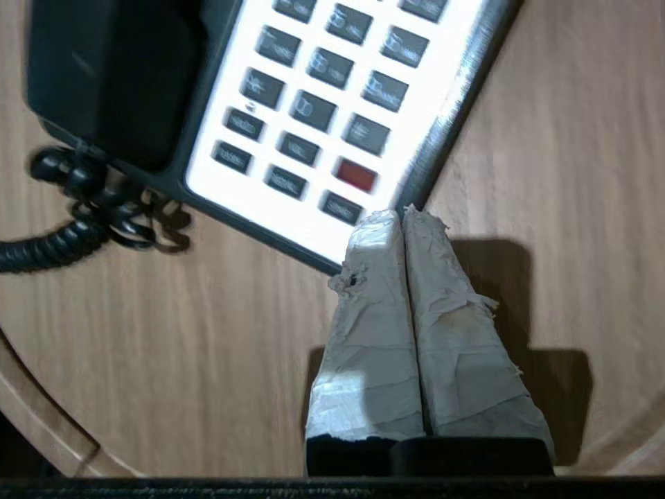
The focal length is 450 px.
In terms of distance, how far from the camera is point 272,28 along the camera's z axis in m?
0.156

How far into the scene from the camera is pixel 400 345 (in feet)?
0.262

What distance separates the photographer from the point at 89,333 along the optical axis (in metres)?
0.216

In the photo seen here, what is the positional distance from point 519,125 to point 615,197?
0.149ft

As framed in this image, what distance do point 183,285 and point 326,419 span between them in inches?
5.76

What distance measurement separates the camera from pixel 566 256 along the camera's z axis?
0.552 feet

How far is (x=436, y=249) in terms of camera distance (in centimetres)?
10.0

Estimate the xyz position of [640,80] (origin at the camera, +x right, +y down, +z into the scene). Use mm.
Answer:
(114, -62, 156)

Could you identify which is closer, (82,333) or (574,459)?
(574,459)

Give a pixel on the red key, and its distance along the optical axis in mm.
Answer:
(357, 173), 155 mm

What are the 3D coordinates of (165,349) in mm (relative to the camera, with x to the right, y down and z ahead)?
(-76, 45, 208)

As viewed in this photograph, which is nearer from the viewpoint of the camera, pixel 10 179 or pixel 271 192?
pixel 271 192

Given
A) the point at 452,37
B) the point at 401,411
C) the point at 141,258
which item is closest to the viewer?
the point at 401,411

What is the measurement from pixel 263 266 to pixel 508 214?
4.07 inches

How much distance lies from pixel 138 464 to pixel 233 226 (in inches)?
4.96

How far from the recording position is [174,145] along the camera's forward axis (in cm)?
17.2

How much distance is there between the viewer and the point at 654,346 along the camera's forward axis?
0.158m

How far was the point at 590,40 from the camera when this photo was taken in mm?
160
